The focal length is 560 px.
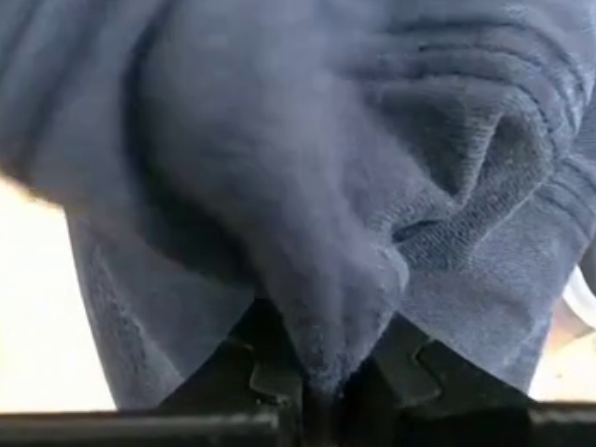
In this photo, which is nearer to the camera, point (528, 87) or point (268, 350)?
point (268, 350)

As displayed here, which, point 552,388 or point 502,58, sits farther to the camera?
point 552,388

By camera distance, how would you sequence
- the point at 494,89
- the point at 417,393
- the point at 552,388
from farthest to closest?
the point at 552,388 > the point at 494,89 > the point at 417,393

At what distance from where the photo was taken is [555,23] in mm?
101

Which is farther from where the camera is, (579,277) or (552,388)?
(552,388)

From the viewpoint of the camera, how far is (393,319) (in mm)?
83

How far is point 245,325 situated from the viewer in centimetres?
8.0

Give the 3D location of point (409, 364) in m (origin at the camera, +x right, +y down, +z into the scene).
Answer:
(0.013, 0.017, 0.070)

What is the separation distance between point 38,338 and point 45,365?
0.027 m

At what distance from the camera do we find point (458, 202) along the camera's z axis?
3.89 inches

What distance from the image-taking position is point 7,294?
506mm

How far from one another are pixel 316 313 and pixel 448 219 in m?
0.035

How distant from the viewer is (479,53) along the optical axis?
0.315 ft

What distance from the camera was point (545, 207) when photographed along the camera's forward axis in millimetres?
117

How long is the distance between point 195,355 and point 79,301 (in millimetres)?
436

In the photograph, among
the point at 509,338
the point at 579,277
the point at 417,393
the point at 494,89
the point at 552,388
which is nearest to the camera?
the point at 417,393

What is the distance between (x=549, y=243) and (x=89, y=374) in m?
0.436

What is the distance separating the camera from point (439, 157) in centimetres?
9.6

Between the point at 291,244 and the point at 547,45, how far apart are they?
0.195 ft

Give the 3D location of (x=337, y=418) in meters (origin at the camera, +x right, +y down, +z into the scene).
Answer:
(0.005, 0.028, 0.082)

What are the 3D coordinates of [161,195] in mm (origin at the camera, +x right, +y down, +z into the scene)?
(-23, -5, 93)

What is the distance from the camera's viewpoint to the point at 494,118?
0.309 feet

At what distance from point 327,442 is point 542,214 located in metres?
0.067
